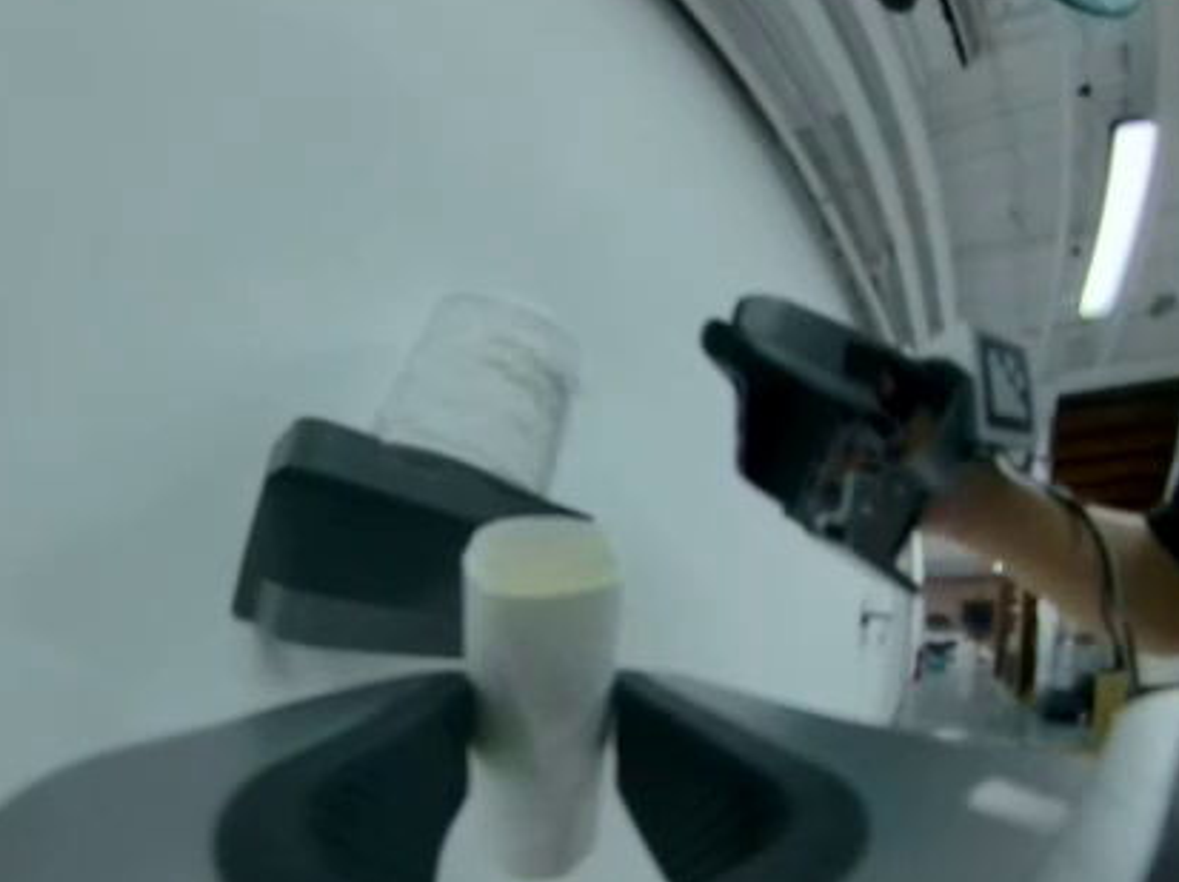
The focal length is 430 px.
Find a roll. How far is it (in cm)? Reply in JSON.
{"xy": [481, 381], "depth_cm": 20.5}
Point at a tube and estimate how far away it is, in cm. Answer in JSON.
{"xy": [540, 686], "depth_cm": 8.4}
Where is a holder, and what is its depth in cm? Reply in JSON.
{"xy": [372, 560], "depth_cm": 24.6}
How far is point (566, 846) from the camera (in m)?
0.097
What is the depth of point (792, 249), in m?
1.049
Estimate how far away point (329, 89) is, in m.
0.247
